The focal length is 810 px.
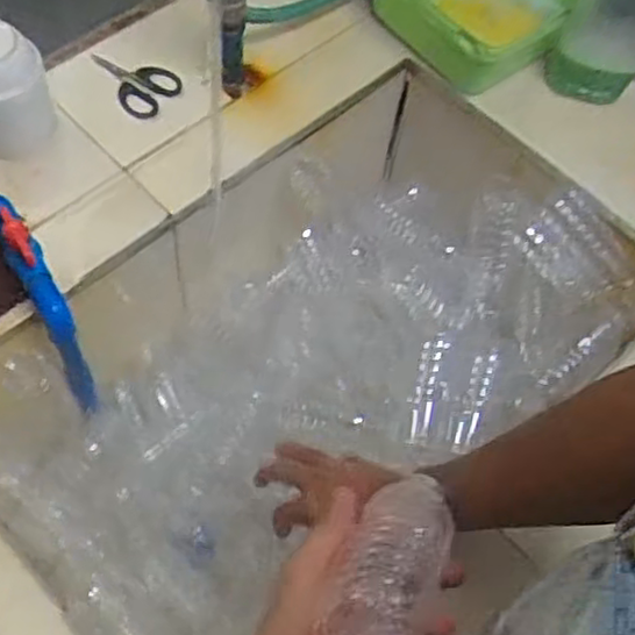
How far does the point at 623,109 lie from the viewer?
98.2cm

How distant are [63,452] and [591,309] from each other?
60.7 cm

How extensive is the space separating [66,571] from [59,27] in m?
0.638

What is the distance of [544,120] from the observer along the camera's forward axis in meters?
1.021

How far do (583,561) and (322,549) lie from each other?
14.0 cm

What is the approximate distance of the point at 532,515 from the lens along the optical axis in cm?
62.0

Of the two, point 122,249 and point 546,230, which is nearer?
point 122,249

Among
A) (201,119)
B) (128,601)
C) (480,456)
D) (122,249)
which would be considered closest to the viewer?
(480,456)

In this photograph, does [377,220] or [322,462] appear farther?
[377,220]

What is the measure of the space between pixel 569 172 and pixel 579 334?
18.0 centimetres

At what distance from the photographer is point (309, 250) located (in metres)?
1.043

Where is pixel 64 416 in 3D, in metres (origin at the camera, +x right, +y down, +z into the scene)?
(-0.284, 0.111, 0.880)

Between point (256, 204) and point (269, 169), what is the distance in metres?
0.056

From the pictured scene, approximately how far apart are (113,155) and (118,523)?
0.400 m

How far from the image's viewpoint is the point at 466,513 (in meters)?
0.629

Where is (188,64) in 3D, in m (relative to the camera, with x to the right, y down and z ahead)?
(-0.155, -0.302, 0.976)

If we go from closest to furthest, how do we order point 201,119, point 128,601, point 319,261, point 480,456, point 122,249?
point 480,456, point 128,601, point 122,249, point 201,119, point 319,261

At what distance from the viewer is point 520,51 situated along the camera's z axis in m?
0.974

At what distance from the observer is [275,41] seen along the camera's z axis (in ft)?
3.187

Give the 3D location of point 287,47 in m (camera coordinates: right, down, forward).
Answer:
(-0.038, -0.320, 0.983)

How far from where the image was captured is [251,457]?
0.893 meters

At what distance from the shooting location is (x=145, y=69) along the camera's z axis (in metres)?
0.948

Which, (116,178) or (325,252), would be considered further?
(325,252)
